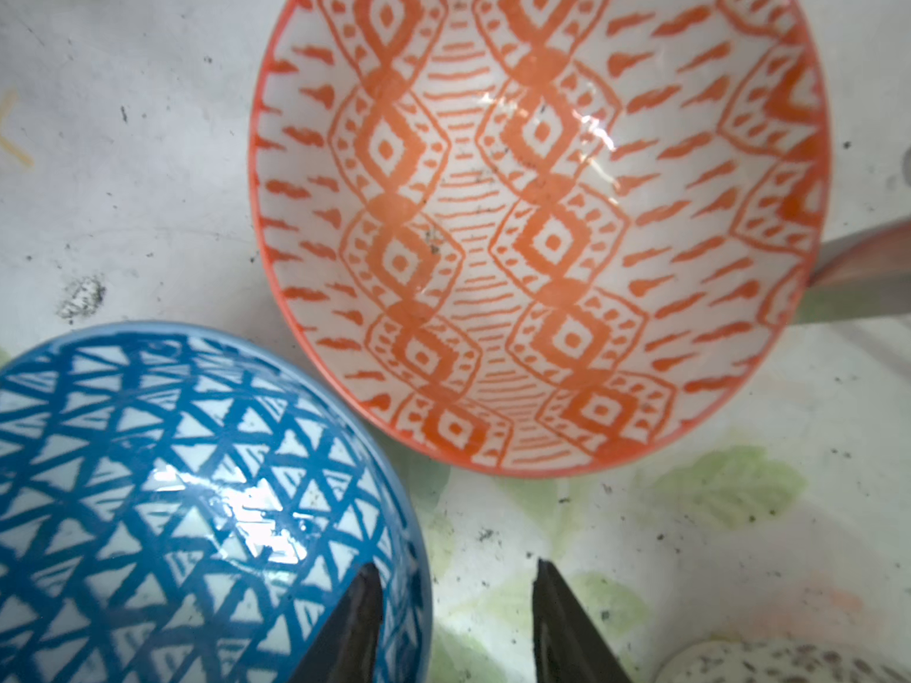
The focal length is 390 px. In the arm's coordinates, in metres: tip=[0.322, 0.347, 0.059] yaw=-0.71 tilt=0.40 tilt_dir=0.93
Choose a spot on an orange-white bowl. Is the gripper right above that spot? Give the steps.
Orange-white bowl: pixel (537, 218)
Where the gripper would land: (455, 500)
Offset right in the picture ≈ 0.027 m
Offset up in the picture ≈ 0.090 m
Picture right, in the arm's axes = (cos(yaw), sin(yaw)) = (cos(-0.71), sin(-0.71)) = (0.758, -0.652)
Picture up, in the arm's axes = (-sin(yaw), cos(yaw)) = (0.652, 0.758)
Move = offset right × picture right + offset up × picture up = 0.027 × (0.758, -0.652) + 0.090 × (0.652, 0.758) = (0.079, 0.051) m
Target = tip + move = (0.322, 0.347) + (0.079, 0.051) = (0.401, 0.398) m
Distance to move = √(0.079² + 0.051²) = 0.094 m
Lined up (within 0.02 m)? 0.094 ≥ 0.02, so no
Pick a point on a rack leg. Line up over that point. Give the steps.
Rack leg: pixel (910, 261)
Where the gripper would land: (455, 500)
Offset right in the picture ≈ 0.075 m
Offset up in the picture ≈ 0.067 m
Picture right, in the arm's axes = (cos(yaw), sin(yaw)) = (cos(-0.71), sin(-0.71)) = (0.758, -0.652)
Picture up, in the arm's axes = (-sin(yaw), cos(yaw)) = (0.652, 0.758)
Move = offset right × picture right + offset up × picture up = 0.075 × (0.758, -0.652) + 0.067 × (0.652, 0.758) = (0.101, 0.002) m
Target = tip + move = (0.322, 0.347) + (0.101, 0.002) = (0.423, 0.349) m
Distance to move = √(0.101² + 0.002²) = 0.101 m
Lined up already (within 0.02 m)? 0.101 ≥ 0.02, so no
